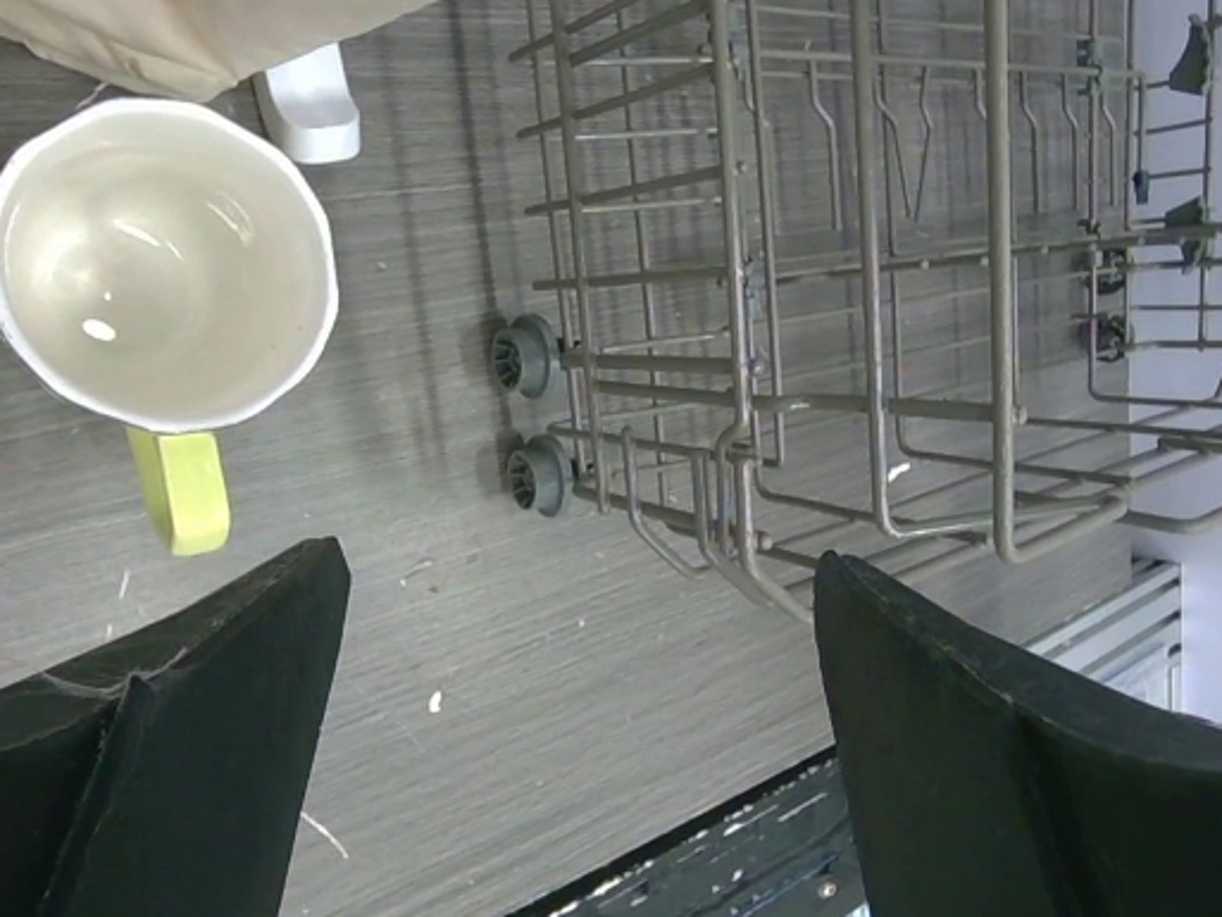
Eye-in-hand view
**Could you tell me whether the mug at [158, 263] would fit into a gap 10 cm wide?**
Yes.

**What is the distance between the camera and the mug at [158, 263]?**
31.6 cm.

